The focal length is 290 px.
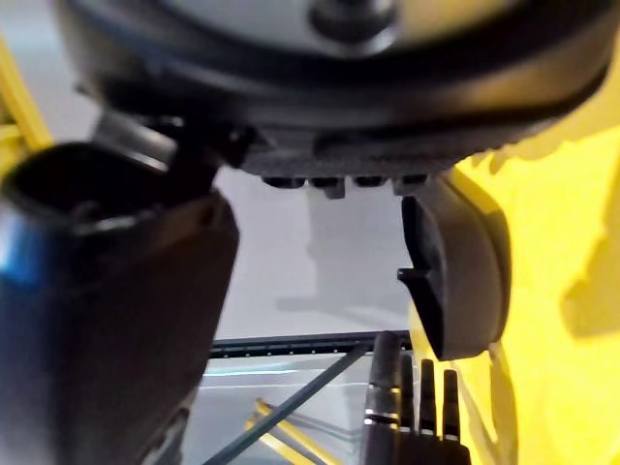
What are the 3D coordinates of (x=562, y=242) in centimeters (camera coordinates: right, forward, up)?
(10.4, 12.5, -0.2)

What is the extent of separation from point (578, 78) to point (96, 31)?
78 millimetres

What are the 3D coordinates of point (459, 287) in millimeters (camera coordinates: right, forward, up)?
(85, 175, -30)

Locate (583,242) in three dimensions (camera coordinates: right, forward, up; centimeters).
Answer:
(10.3, 11.3, -0.2)

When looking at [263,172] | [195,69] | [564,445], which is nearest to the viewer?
[195,69]

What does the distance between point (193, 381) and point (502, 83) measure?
0.09 metres

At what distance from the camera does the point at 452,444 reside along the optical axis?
7.91 inches

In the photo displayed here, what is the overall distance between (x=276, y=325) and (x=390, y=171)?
75.3 cm

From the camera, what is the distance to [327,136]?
0.05 metres

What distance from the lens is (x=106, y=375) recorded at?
4.6 cm

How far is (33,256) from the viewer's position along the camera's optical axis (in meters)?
0.04

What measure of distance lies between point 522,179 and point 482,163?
44 millimetres

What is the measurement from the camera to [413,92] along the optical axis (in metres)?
0.04

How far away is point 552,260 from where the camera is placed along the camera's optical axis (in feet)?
0.43

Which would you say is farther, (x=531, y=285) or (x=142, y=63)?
(x=531, y=285)

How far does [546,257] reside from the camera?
13.6cm

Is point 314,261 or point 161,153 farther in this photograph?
point 314,261

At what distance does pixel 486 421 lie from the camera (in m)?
0.21

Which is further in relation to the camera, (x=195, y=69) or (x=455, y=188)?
(x=455, y=188)

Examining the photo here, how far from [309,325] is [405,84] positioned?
2.496ft

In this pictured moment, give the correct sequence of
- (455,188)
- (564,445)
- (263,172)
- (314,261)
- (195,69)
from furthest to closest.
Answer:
(314,261) → (455,188) → (564,445) → (263,172) → (195,69)

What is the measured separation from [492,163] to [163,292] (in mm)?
193

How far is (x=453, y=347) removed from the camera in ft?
0.63
